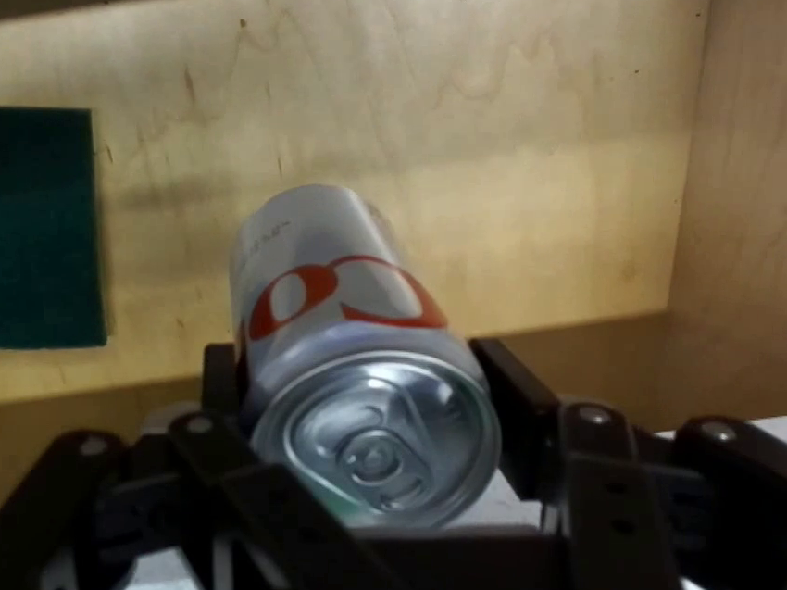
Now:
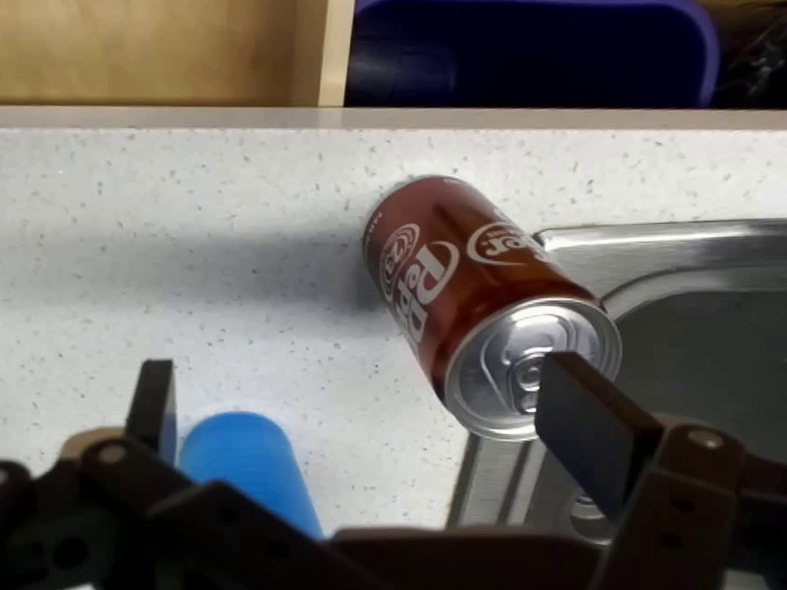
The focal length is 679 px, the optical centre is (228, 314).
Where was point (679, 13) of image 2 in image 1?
out of view
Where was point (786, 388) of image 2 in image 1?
out of view
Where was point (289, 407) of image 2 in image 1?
out of view
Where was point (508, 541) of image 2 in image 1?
on the gripper
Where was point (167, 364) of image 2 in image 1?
moved
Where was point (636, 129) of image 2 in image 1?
out of view
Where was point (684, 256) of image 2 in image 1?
out of view
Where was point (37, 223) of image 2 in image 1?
out of view
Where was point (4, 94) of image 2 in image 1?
hidden
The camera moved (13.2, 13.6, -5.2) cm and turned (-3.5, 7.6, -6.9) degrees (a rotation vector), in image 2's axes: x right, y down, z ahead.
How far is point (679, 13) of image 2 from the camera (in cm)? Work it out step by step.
In image 1: out of view, so can't triangulate
Depth by eye ≈ 63.2 cm
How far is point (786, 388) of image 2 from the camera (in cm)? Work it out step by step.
In image 1: out of view, so can't triangulate
Depth by eye ≈ 37.4 cm
